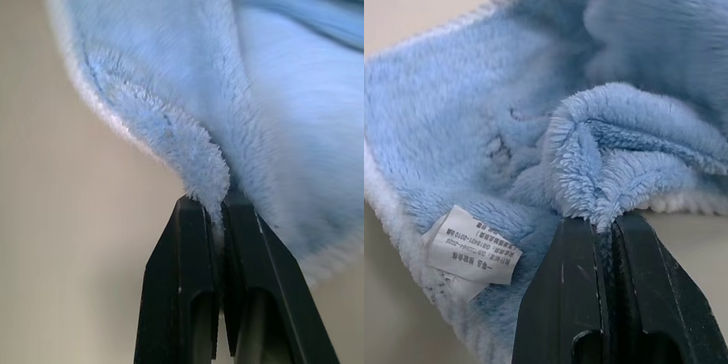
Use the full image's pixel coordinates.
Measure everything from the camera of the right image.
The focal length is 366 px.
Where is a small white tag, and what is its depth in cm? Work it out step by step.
Location: (473, 253)
Edge pixels: (436, 221), (502, 284)
Apparent span = √((502 - 436)² + (284 - 221)²) = 91 px
Real span ≈ 2.5 cm
Depth = focal length · real span / apparent span = 366 · 2.5 / 91 = 10.1 cm
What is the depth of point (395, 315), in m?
0.099
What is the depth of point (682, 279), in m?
0.067
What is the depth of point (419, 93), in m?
0.141
